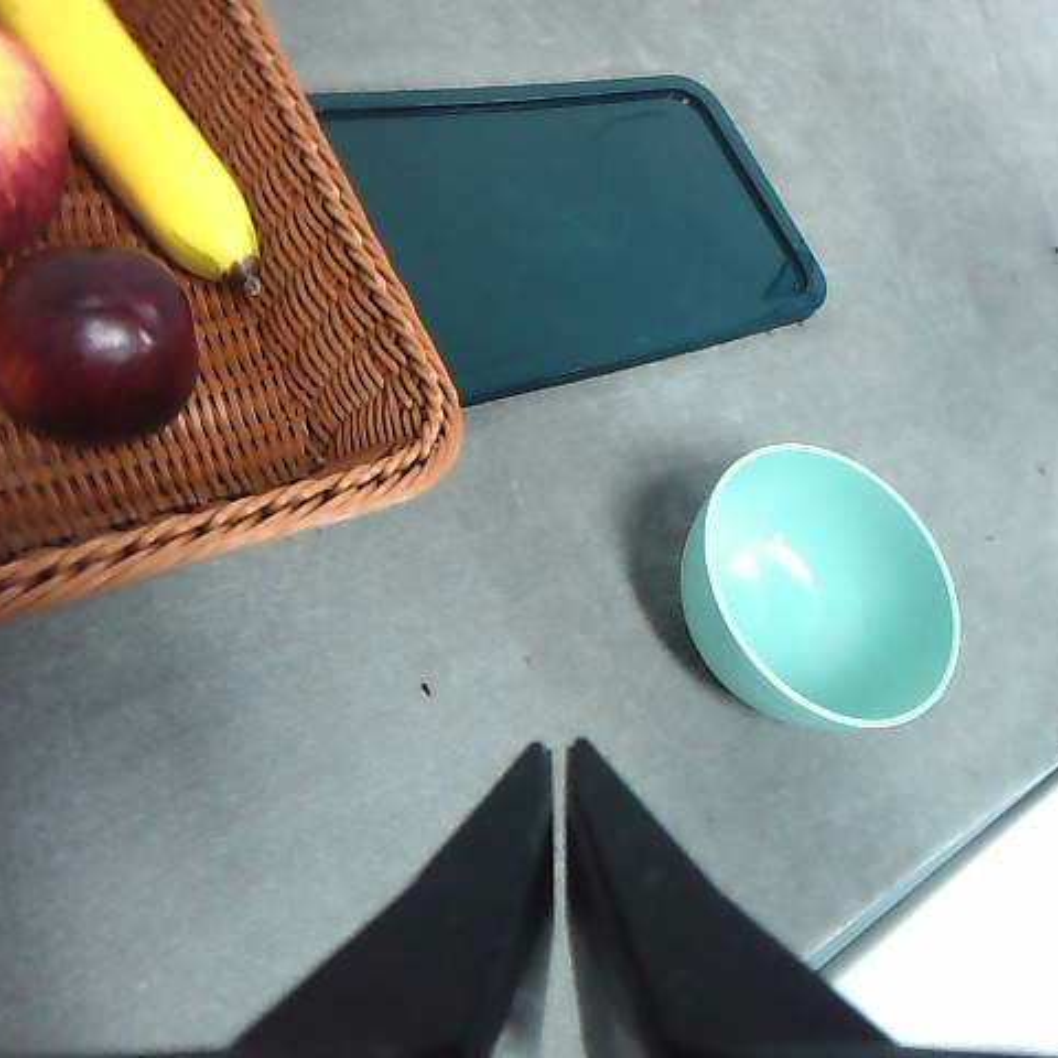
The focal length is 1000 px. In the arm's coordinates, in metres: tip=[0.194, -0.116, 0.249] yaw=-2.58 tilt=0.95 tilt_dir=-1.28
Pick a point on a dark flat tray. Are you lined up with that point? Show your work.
Dark flat tray: pixel (556, 221)
Going straight down, the gripper lands at: (301, 993)
Gap right in the image ≈ 0.075 m
Gap up in the image ≈ 0.345 m
Image right, in the arm's axes = (cos(yaw), sin(yaw)) = (cos(-2.58), sin(-2.58)) = (-0.846, -0.533)
Image up, in the arm's axes = (-sin(yaw), cos(yaw)) = (0.533, -0.846)
Move = gap right * image right + gap up * image up = 0.075 * (-0.846, -0.533) + 0.345 * (0.533, -0.846) = (0.120, -0.332) m
New position = tip + move = (0.194, -0.116) + (0.120, -0.332) = (0.314, -0.448) m
Length of the move = sqrt(0.120^2 + (-0.332)^2) = 0.353 m
Lined up (within 0.02 m)? 0.353 >= 0.02, so no
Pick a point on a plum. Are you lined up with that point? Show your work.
Plum: pixel (93, 340)
Going straight down, the gripper lands at: (301, 993)
Gap right in the image ≈ -0.094 m
Gap up in the image ≈ 0.166 m
Image right, in the arm's axes = (cos(yaw), sin(yaw)) = (cos(-2.58), sin(-2.58)) = (-0.846, -0.533)
Image up, in the arm's axes = (-sin(yaw), cos(yaw)) = (0.533, -0.846)
Move = gap right * image right + gap up * image up = -0.094 * (-0.846, -0.533) + 0.166 * (0.533, -0.846) = (0.168, -0.090) m
New position = tip + move = (0.194, -0.116) + (0.168, -0.090) = (0.362, -0.206) m
Length of the move = sqrt(0.168^2 + (-0.090)^2) = 0.191 m
Lined up (within 0.02 m)? 0.191 >= 0.02, so no
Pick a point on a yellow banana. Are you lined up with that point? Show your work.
Yellow banana: pixel (133, 131)
Going straight down, the gripper lands at: (301, 993)
Gap right in the image ≈ -0.102 m
Gap up in the image ≈ 0.266 m
Image right, in the arm's axes = (cos(yaw), sin(yaw)) = (cos(-2.58), sin(-2.58)) = (-0.846, -0.533)
Image up, in the arm's axes = (-sin(yaw), cos(yaw)) = (0.533, -0.846)
Move = gap right * image right + gap up * image up = -0.102 * (-0.846, -0.533) + 0.266 * (0.533, -0.846) = (0.228, -0.171) m
New position = tip + move = (0.194, -0.116) + (0.228, -0.171) = (0.422, -0.287) m
Length of the move = sqrt(0.228^2 + (-0.171)^2) = 0.285 m
Lined up (within 0.02 m)? 0.285 >= 0.02, so no
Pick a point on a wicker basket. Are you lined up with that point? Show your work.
Wicker basket: pixel (336, 422)
Going straight down, the gripper lands at: (301, 993)
Gap right in the image ≈ -0.017 m, after correcting for the viewing angle (in raw pixels, the point is right of the landing spot)
Gap up in the image ≈ 0.189 m
Image right, in the arm's axes = (cos(yaw), sin(yaw)) = (cos(-2.58), sin(-2.58)) = (-0.846, -0.533)
Image up, in the arm's axes = (-sin(yaw), cos(yaw)) = (0.533, -0.846)
Move = gap right * image right + gap up * image up = -0.017 * (-0.846, -0.533) + 0.189 * (0.533, -0.846) = (0.115, -0.151) m
New position = tip + move = (0.194, -0.116) + (0.115, -0.151) = (0.309, -0.267) m
Length of the move = sqrt(0.115^2 + (-0.151)^2) = 0.190 m
Lined up (within 0.02 m)? 0.190 >= 0.02, so no
